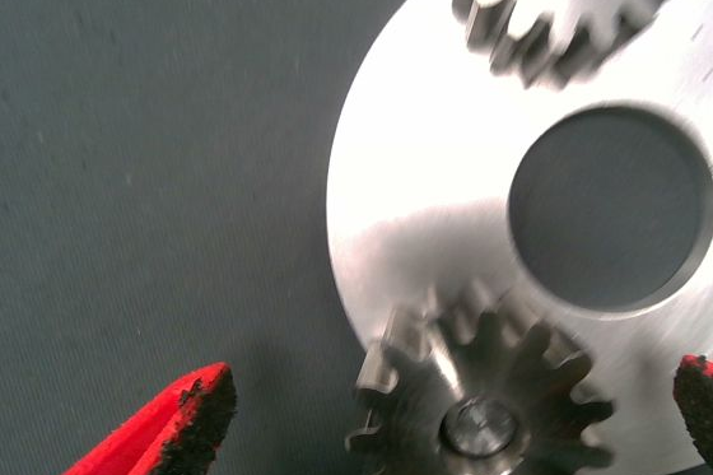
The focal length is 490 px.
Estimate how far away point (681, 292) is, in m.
0.121
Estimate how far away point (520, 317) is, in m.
0.093
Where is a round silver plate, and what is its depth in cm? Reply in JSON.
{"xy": [420, 206], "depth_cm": 11.8}
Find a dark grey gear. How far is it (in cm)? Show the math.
Position in the image: (522, 372)
Edges: (359, 372), (573, 473)
Apparent span = √((573 − 359)² + (473 − 372)²) = 237 px
True span ≈ 4.5 cm
Depth = focal length × true span / apparent span = 490 × 4.5 / 237 = 9.3 cm
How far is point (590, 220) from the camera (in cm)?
12.5
